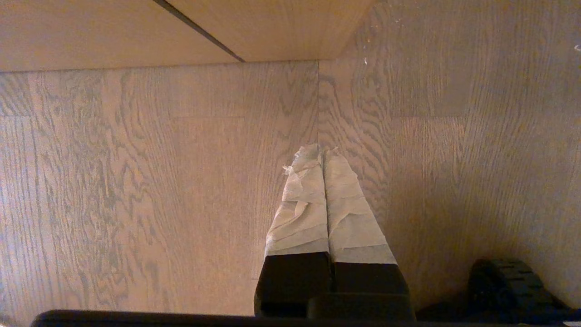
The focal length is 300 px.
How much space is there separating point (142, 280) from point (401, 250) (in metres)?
0.532

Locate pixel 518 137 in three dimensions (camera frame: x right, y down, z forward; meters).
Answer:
(0.406, -0.054, 0.521)

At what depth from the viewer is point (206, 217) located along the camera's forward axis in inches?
22.71

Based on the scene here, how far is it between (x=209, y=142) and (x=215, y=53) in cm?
18.4

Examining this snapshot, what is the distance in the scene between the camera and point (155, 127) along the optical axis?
0.544 metres

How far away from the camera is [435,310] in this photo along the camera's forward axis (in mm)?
582

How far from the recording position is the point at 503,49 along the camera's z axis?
19.38 inches

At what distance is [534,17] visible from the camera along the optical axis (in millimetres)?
481

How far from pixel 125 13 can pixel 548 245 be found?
0.756m

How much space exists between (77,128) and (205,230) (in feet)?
1.007

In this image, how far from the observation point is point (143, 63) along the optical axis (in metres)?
0.474

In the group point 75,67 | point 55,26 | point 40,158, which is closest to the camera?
point 55,26

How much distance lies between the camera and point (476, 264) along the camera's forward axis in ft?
1.830

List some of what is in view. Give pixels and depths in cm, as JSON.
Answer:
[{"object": "wooden floor", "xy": [135, 181], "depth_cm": 56.8}]

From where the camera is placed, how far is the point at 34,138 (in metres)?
0.559

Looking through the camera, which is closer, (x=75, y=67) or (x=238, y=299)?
(x=75, y=67)

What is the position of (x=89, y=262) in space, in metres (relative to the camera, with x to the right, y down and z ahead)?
(-0.420, 0.198, 0.611)

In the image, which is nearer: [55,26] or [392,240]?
[55,26]
